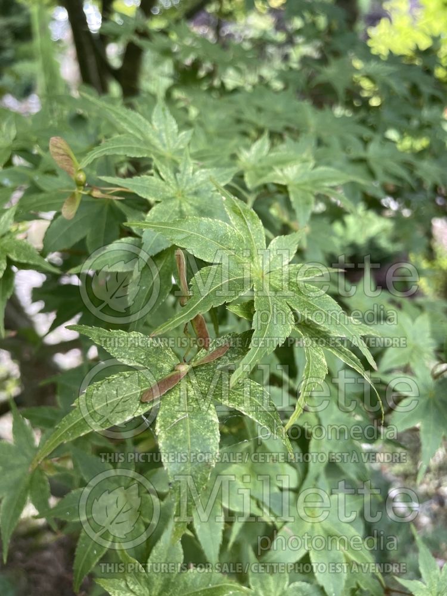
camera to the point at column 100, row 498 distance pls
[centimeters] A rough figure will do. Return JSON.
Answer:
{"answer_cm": 24}
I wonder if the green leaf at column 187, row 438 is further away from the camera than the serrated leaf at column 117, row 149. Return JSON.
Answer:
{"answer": false}
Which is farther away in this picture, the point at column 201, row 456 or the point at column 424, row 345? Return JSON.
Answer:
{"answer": "point at column 424, row 345"}
